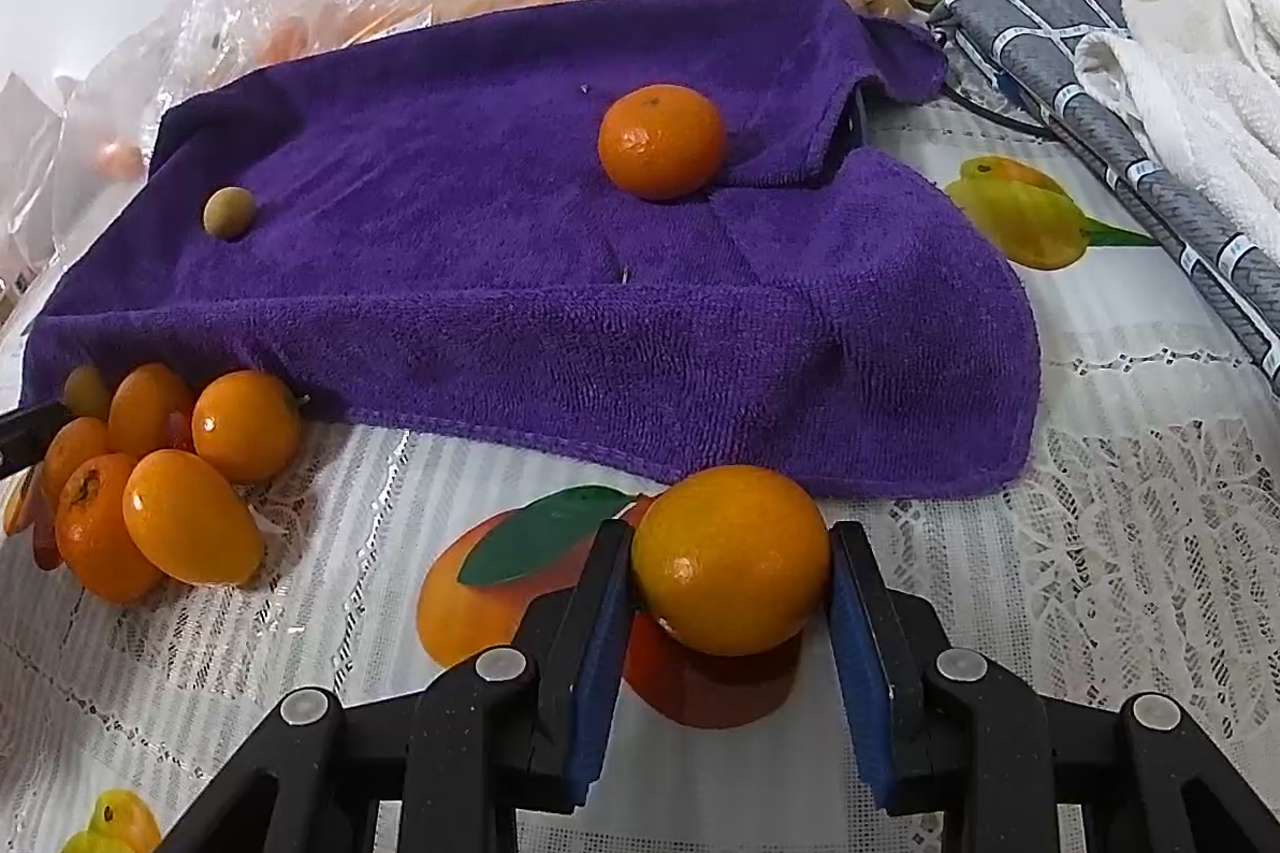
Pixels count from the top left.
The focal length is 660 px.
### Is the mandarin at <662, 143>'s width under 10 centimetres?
Yes

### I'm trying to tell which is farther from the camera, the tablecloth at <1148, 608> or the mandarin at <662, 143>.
The mandarin

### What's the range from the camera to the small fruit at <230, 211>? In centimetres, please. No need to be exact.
~22 centimetres

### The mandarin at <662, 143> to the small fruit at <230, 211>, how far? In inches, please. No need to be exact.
~8 inches

